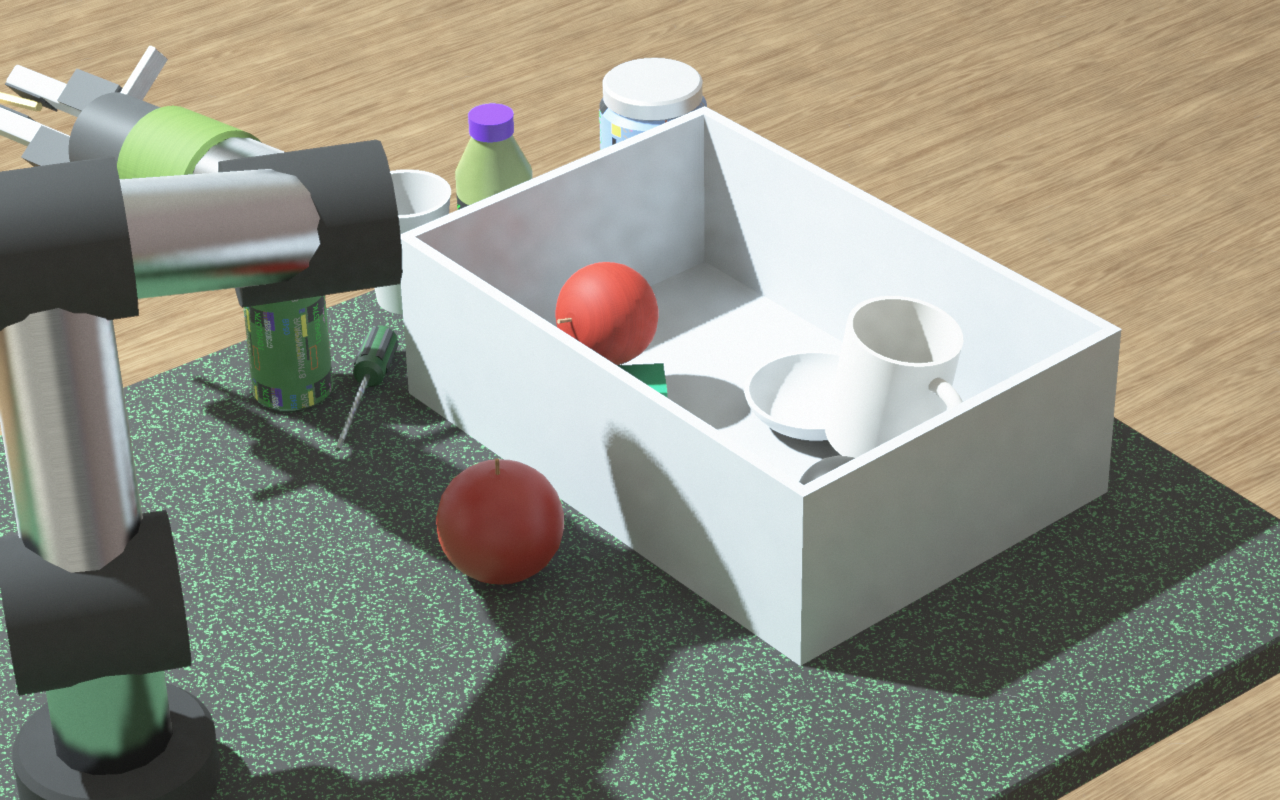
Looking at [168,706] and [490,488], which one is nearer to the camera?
[168,706]

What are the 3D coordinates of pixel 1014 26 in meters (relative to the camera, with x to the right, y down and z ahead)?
(0.537, -0.536, 4.234)

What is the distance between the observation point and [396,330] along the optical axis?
79.16 inches

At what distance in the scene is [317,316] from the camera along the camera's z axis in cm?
189.8

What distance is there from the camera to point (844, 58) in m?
4.161

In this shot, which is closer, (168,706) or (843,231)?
(168,706)

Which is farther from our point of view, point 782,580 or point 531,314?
point 531,314

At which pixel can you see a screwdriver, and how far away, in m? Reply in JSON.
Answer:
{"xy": [371, 367], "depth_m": 1.939}

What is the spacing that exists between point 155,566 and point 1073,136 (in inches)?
102.81

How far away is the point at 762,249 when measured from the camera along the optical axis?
2014mm

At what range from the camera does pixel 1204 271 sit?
3.667 m

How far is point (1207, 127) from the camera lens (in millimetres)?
3975

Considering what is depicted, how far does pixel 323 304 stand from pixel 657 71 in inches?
12.26

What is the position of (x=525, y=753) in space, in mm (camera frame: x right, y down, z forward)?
(-64, 197, 1643)

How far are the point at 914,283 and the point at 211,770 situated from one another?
1.886 feet

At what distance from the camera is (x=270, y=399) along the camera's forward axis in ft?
6.307

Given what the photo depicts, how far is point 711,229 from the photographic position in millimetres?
2052

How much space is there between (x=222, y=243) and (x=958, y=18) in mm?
2812
